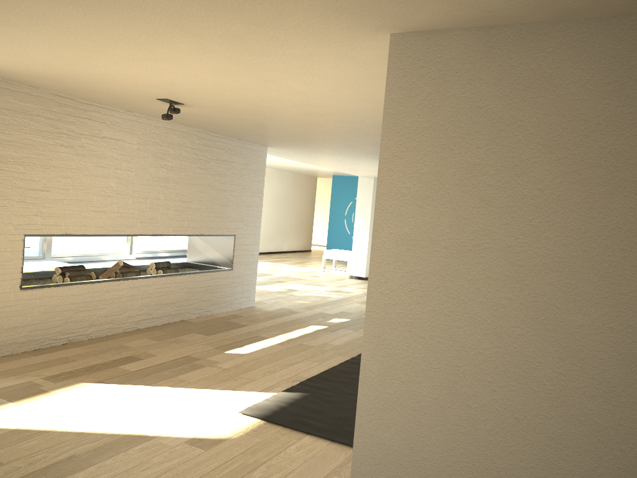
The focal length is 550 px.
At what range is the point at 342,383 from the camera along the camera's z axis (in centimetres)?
399

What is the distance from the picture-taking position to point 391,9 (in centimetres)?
190

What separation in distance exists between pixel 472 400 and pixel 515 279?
1.54ft

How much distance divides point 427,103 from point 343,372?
2691 mm

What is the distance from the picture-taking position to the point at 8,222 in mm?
3905

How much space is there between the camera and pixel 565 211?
1.86 metres

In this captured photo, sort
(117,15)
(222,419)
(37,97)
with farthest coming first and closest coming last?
(37,97) > (222,419) > (117,15)

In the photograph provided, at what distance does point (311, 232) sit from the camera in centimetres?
1626

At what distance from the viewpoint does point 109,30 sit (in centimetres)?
244

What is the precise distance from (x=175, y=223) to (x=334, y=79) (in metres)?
2.94

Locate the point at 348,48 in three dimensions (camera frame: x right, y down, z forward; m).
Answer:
(0.13, -0.80, 2.40)

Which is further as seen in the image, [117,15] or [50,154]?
[50,154]

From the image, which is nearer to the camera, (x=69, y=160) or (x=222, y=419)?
(x=222, y=419)

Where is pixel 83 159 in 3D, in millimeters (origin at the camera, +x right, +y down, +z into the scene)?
(-1877, -581, 4397)

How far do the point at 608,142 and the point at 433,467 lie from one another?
130 centimetres

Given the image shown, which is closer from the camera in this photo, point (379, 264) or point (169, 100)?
point (379, 264)

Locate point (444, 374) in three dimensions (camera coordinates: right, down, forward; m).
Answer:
(0.47, 0.53, 2.04)

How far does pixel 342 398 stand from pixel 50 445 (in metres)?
1.77

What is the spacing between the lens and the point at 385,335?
215 centimetres

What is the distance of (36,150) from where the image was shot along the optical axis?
4.04m

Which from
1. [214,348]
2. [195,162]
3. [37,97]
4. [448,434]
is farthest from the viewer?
[195,162]

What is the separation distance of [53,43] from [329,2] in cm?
160

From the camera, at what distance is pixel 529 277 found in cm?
191
